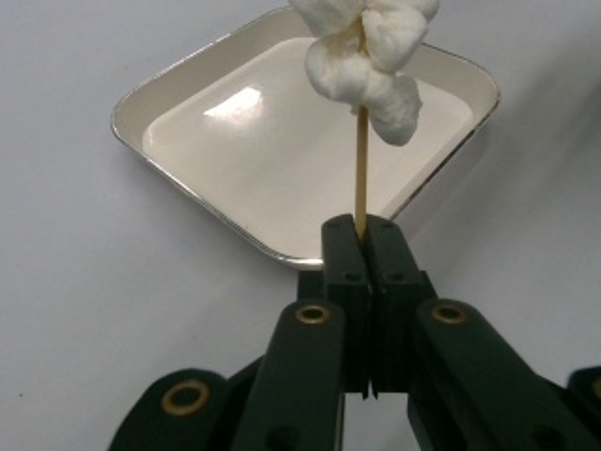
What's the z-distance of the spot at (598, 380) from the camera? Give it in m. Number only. 0.056
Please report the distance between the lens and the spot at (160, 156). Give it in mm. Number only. 205
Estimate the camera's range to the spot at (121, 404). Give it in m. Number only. 0.136
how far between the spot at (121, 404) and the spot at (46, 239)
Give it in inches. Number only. 3.4
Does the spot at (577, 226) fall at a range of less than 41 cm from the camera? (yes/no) Yes.
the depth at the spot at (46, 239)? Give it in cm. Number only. 18.1
